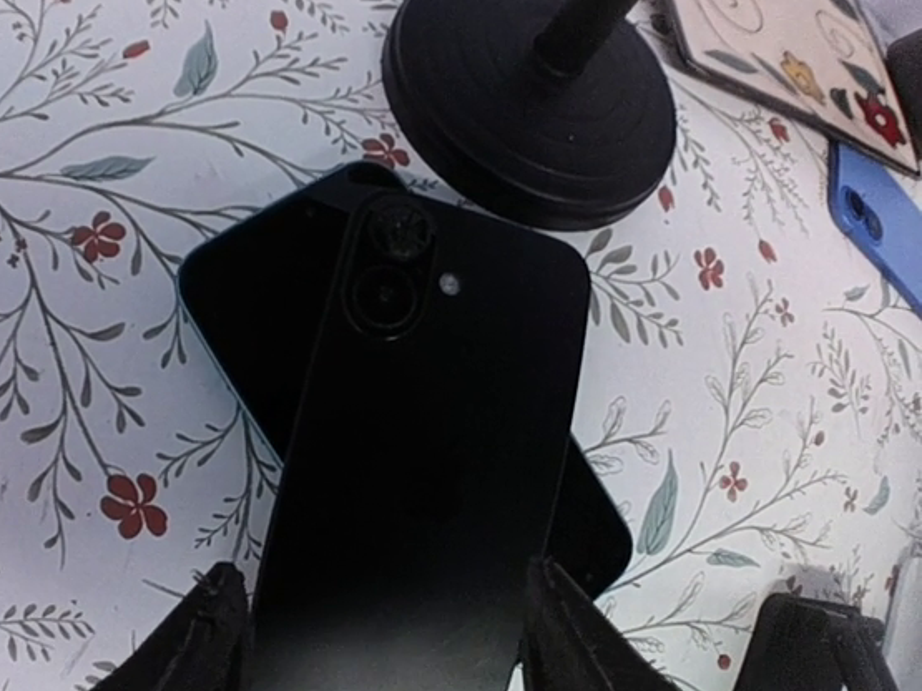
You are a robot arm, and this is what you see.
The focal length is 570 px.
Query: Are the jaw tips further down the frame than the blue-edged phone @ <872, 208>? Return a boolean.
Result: True
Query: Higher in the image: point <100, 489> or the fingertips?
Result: Point <100, 489>
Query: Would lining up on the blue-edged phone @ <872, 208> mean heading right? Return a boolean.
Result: True
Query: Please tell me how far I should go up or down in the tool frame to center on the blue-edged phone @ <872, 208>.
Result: Up 3.9 cm
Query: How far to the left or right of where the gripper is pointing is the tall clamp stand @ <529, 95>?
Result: Right 4.6 cm
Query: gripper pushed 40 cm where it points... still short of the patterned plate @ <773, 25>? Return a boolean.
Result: False
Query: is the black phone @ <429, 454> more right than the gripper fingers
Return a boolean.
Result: True
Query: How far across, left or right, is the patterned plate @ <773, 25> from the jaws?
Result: Right 21.1 cm
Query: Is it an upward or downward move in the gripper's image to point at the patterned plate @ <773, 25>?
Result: Up
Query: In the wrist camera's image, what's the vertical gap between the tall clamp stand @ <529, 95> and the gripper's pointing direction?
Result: Up 7.4 cm
